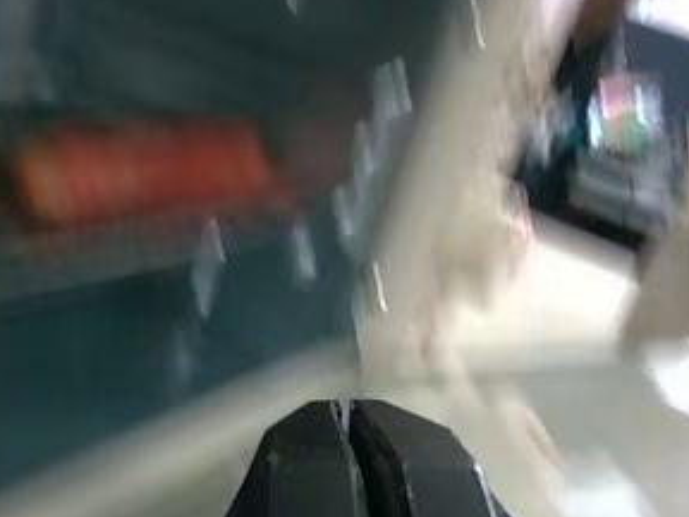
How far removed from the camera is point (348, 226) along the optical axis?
39.8cm

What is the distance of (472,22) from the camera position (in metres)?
0.369

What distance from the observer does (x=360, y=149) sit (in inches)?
14.71

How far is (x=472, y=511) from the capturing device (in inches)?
2.82

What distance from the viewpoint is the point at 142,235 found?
0.325m

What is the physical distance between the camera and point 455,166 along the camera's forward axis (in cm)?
38.9

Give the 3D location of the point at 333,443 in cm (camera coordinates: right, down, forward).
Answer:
(-0.1, 1.6, 8.0)

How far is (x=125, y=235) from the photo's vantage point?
12.68 inches

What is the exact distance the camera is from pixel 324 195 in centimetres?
36.9

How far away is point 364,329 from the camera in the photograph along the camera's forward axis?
409mm
